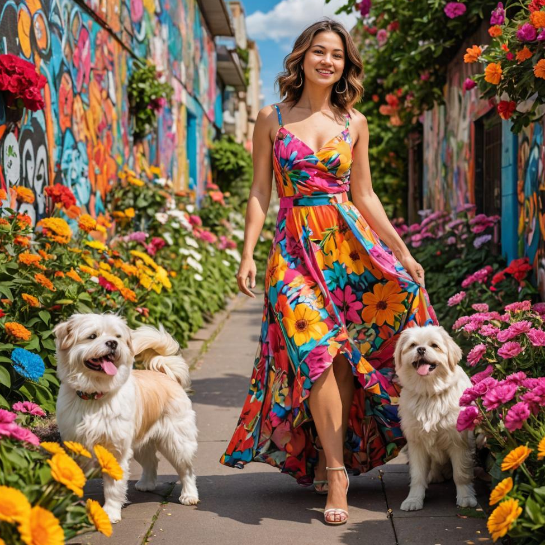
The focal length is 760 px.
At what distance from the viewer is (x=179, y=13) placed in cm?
1264

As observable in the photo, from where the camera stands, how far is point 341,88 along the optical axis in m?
3.97

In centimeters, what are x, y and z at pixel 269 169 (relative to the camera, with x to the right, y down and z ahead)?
(-2, -53, 390)

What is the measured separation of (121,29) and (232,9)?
18.6 metres

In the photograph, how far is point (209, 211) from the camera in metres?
12.6

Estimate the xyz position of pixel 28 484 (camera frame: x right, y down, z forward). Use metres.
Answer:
(-0.76, 0.65, 2.36)

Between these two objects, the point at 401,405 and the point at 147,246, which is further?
the point at 147,246

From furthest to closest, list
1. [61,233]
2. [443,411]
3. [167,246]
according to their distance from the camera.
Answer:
[167,246]
[61,233]
[443,411]

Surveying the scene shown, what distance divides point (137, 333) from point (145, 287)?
94.2 inches

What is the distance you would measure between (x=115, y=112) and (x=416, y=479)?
19.0 ft

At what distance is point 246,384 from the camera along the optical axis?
662 centimetres

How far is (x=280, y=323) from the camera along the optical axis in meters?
3.63

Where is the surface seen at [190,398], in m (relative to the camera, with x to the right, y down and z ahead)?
(-0.65, 1.00, 6.09)

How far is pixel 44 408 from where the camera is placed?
453cm

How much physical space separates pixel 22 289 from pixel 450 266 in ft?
15.0

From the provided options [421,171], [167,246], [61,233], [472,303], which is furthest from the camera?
[421,171]

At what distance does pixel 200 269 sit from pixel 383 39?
4.57 m

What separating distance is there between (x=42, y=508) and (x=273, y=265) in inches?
73.7

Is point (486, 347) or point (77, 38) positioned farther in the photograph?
point (77, 38)

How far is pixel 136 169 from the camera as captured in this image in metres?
9.16

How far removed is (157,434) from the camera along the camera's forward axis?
12.1 feet

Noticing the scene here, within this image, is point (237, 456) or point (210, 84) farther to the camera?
point (210, 84)

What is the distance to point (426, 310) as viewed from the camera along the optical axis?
3.80m
